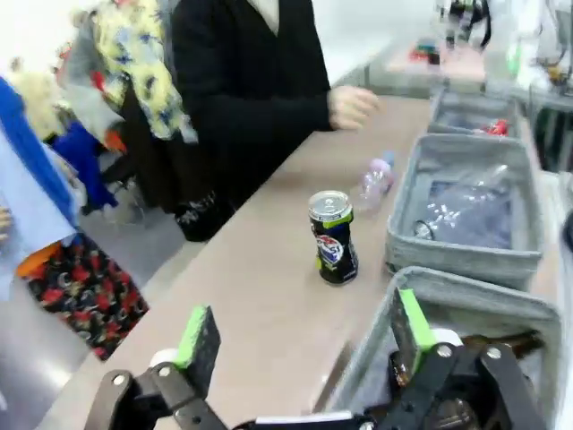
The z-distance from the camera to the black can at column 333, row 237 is 42.1 cm.
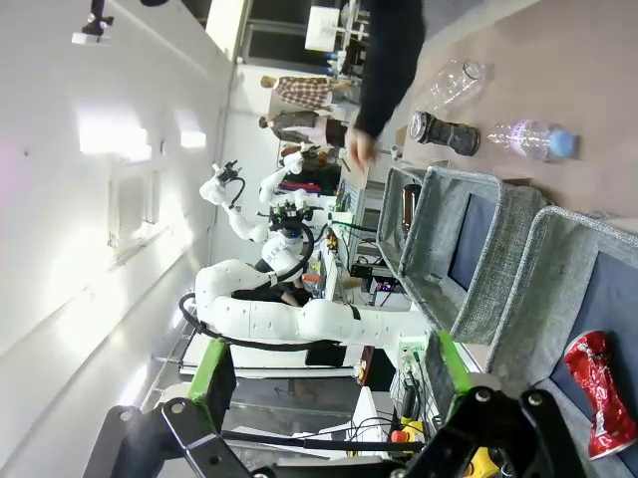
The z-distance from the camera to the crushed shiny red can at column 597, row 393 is 23.5 cm.
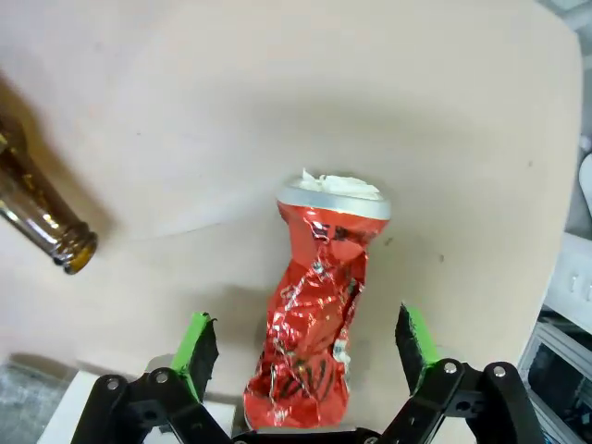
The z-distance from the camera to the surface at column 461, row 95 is 15.8 cm.
